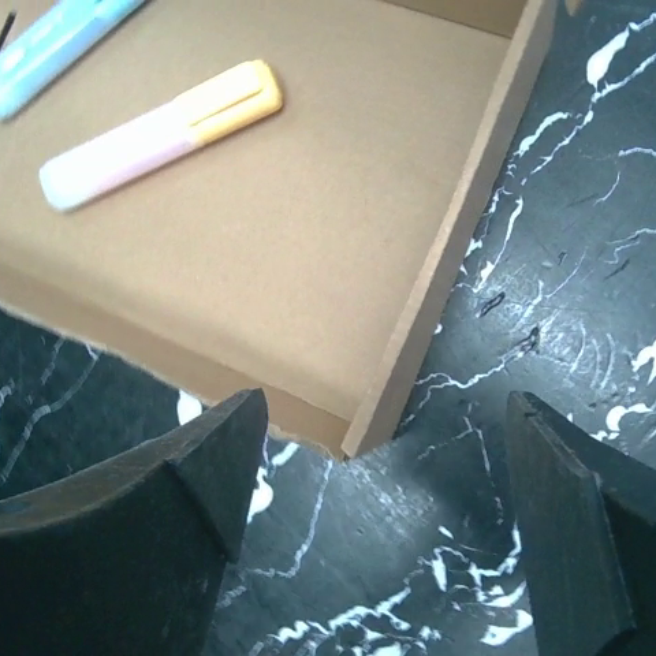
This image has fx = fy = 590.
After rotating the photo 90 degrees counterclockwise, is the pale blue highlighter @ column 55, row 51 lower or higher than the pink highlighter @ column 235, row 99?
lower

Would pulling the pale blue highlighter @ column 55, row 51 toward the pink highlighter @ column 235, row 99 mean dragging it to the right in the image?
yes

